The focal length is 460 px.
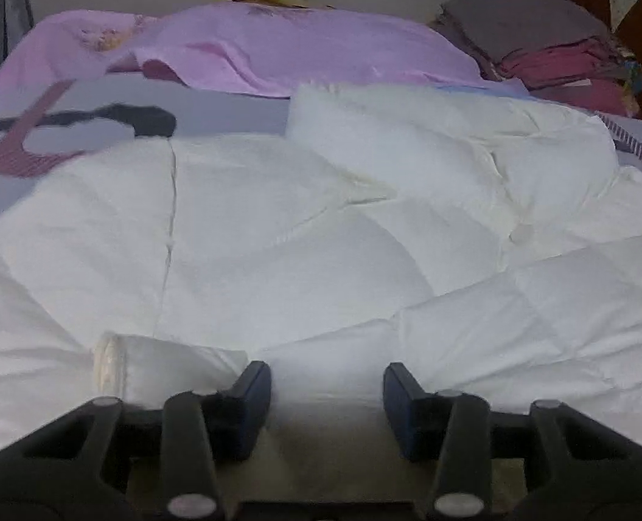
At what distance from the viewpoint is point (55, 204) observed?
17.8 centimetres

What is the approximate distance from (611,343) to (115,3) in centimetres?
174.3

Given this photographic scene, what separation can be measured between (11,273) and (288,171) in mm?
136

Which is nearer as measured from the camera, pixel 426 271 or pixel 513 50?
pixel 426 271

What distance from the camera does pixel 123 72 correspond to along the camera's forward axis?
1.191ft

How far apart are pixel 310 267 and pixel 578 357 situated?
0.109 meters

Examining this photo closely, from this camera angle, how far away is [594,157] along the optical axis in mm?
244

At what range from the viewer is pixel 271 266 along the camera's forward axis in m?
0.175

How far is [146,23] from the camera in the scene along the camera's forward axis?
77.8 cm

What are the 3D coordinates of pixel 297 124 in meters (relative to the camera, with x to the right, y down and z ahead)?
(-0.013, -0.074, 0.237)

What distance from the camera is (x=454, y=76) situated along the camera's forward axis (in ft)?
1.849

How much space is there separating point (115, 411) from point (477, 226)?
17.9 centimetres

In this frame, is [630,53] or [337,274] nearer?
[337,274]

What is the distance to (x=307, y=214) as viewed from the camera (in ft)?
0.646

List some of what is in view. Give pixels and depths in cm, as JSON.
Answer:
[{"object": "large white quilted comforter", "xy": [314, 247], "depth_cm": 18.6}, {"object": "pink cloth", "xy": [289, 46], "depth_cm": 50.7}]

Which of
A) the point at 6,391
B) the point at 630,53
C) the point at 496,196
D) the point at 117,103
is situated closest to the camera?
the point at 6,391

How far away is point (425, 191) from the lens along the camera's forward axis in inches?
8.66

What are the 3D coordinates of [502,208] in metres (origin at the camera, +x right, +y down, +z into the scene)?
(0.094, -0.027, 0.219)
